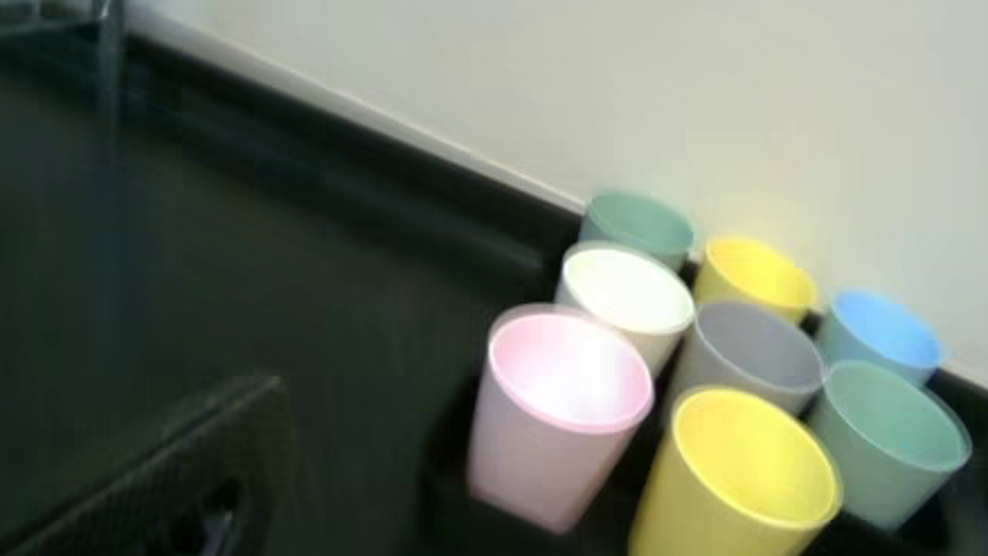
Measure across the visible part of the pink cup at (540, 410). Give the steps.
True size ≈ 6.4 cm
Edge pixels: (482, 384), (621, 447)
Size in pixels = sqrt((621 - 482)^2 + (447 - 384)^2) = 153 px
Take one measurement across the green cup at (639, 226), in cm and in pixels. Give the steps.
True size ≈ 7.4 cm
Edge pixels: (589, 210), (691, 243)
Size in pixels = sqrt((691 - 589)^2 + (243 - 210)^2) = 107 px
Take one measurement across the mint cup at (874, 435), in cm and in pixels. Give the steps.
True size ≈ 7.5 cm
Edge pixels: (826, 384), (931, 495)
Size in pixels = sqrt((931 - 826)^2 + (495 - 384)^2) = 153 px
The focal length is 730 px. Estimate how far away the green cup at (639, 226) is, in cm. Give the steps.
Distance from the camera = focal length * true size / size in pixels = 730 * 7.4 / 107 = 50.5 cm
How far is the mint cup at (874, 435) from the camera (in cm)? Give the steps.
Distance from the camera = focal length * true size / size in pixels = 730 * 7.5 / 153 = 35.8 cm
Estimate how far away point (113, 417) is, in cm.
33.3
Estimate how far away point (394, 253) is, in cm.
52.7
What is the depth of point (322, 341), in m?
0.422
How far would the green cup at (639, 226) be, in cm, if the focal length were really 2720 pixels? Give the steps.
Distance from the camera = focal length * true size / size in pixels = 2720 * 7.4 / 107 = 188.1 cm
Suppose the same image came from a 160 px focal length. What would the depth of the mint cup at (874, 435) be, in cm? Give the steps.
Distance from the camera = focal length * true size / size in pixels = 160 * 7.5 / 153 = 7.8 cm
